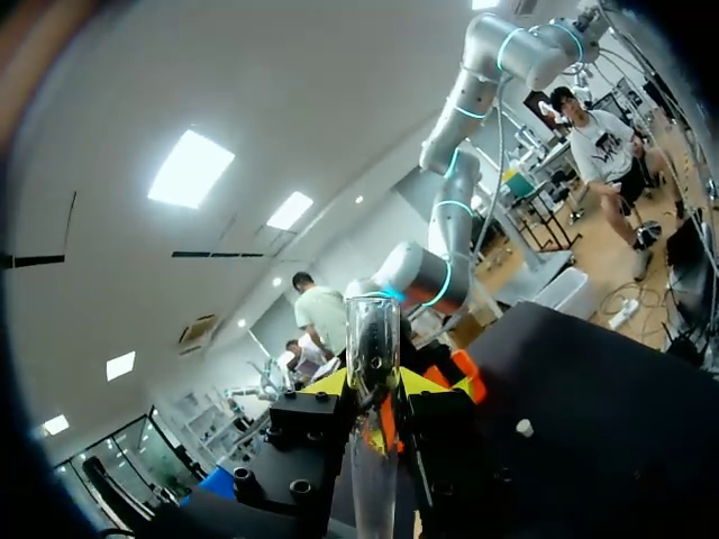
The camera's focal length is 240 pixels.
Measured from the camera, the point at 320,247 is 515.8 centimetres away.
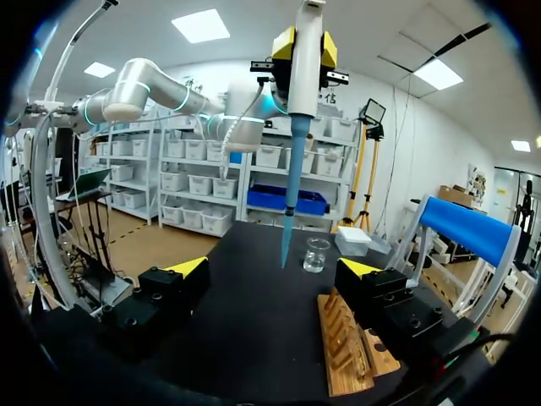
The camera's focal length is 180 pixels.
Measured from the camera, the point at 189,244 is 187.5 centimetres away.
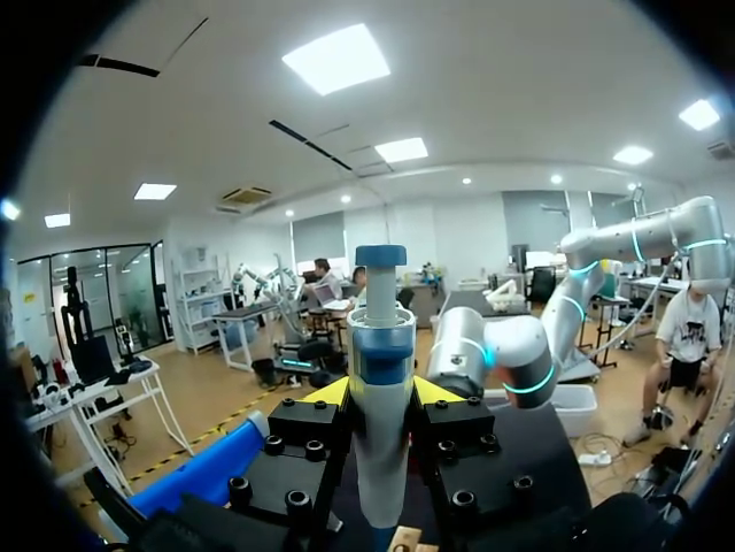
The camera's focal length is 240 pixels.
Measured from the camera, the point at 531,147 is 247.9 centimetres away.
